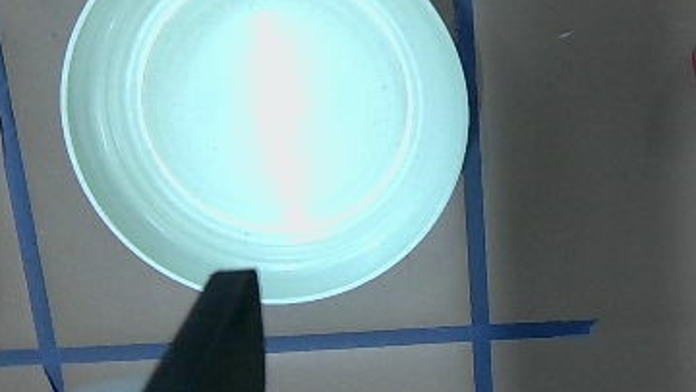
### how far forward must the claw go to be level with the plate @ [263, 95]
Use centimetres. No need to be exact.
29 cm from the fingertips.

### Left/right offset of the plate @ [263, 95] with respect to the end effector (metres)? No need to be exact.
0.12 m left.

